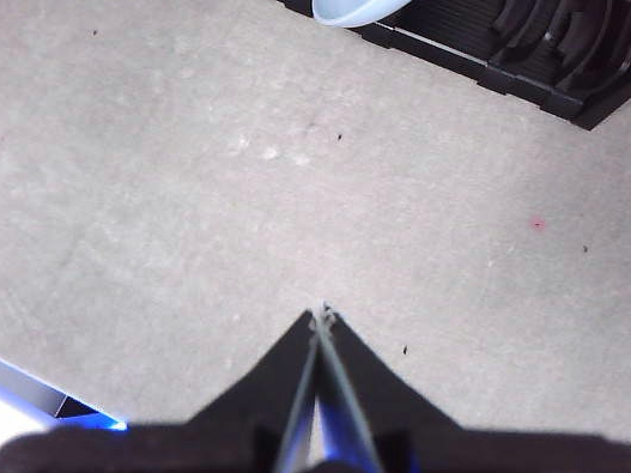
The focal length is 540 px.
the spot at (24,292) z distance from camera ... 16.0 inches
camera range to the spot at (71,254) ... 16.1 inches
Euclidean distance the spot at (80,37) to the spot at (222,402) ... 16.9 inches
